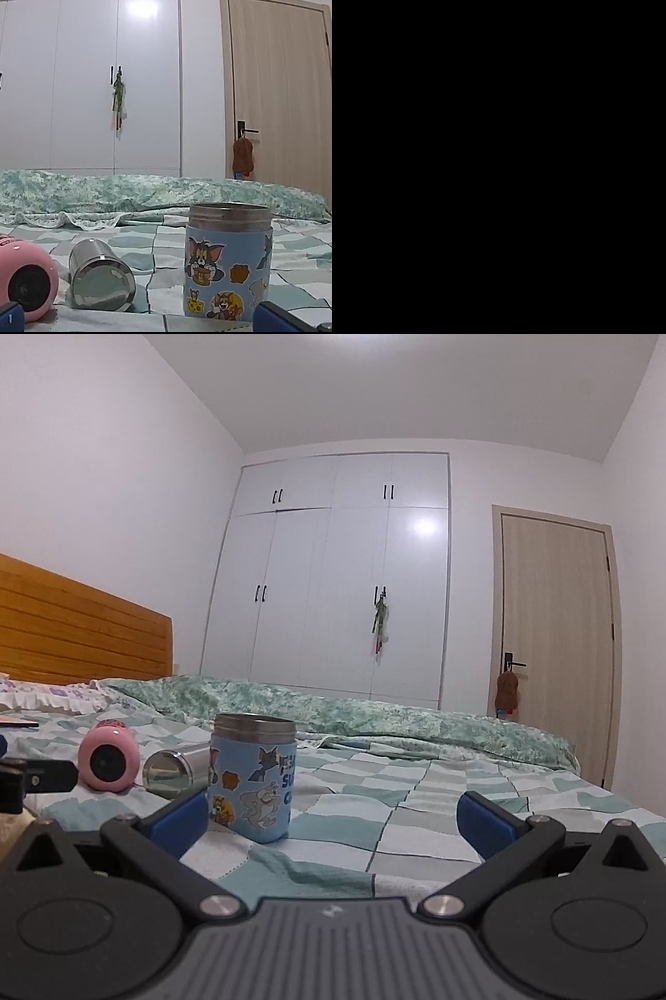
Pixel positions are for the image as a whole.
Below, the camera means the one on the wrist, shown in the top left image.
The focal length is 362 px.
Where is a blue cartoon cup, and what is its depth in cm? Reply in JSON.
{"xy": [228, 263], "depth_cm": 28.8}
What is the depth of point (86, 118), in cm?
229.0
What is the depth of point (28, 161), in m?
2.311
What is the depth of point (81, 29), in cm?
224.8
